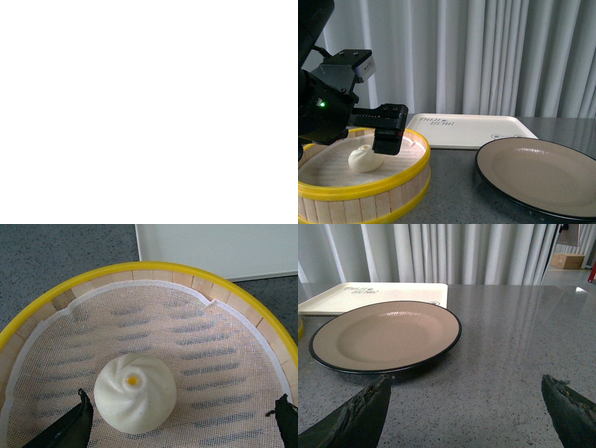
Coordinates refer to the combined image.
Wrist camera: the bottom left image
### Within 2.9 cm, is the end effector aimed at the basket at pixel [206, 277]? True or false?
False

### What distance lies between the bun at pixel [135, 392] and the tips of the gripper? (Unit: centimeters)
Roughly 3.9 cm

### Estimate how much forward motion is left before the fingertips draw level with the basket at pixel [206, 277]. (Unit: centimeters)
Roughly 10.5 cm

